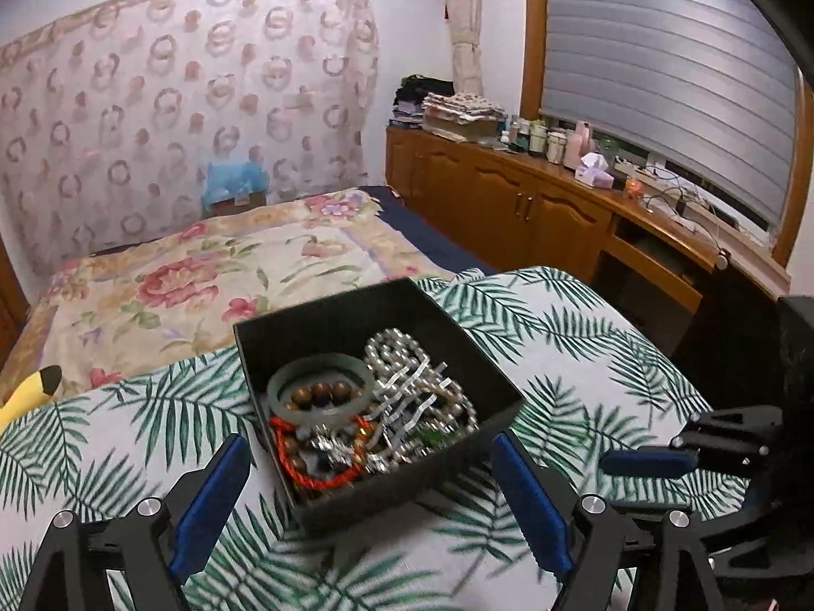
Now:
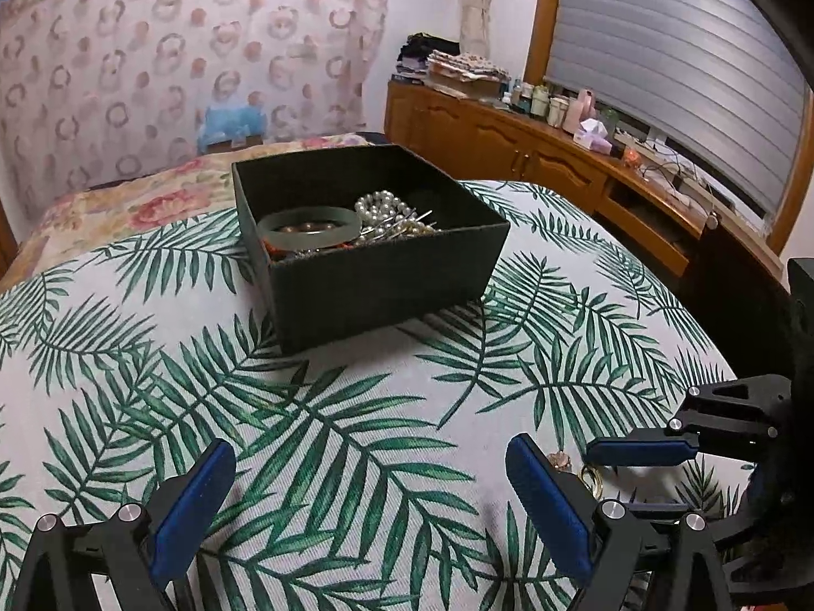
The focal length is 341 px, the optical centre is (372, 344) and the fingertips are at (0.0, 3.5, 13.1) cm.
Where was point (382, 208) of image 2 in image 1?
[394, 348]
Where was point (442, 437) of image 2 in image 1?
[454, 604]
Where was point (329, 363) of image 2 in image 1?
[353, 546]
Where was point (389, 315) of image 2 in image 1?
[407, 495]
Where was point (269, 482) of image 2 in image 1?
out of view
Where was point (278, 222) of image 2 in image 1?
[288, 376]
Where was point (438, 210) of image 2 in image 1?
[453, 361]
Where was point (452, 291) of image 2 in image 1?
[467, 457]
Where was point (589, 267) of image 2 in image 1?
[603, 375]
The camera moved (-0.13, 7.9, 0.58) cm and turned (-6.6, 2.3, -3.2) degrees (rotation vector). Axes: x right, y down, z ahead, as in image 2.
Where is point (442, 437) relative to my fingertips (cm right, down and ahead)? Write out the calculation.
Same point in image 1: (454, 604)
Lens distortion: too large to triangulate
Depth by eye ≈ 14.6 cm
Right of the camera ≈ 3.2 cm
Down from the camera ≈ 4.1 cm
Offset = (right, down, depth) - fingertips = (3.2, 4.1, 14.6) - (0.0, 3.5, 13.1) = (3.2, 0.6, 1.5) cm
Between the fingers? maybe
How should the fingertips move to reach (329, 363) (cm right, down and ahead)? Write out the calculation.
Same point in image 1: (353, 546)
Lens distortion: too large to triangulate
Depth by eye ≈ 16.5 cm
Right of the camera = (x - centre x) × depth / focal length = (329 - 372) × 16.5 / 341 = -2.1 cm
Down from the camera = (y - centre y) × depth / focal length = (363 - 344) × 16.5 / 341 = 0.9 cm
Offset = (right, down, depth) - fingertips = (-2.1, 0.9, 16.5) - (0.0, 3.5, 13.1) = (-2.1, -2.6, 3.4) cm
Between the fingers? no
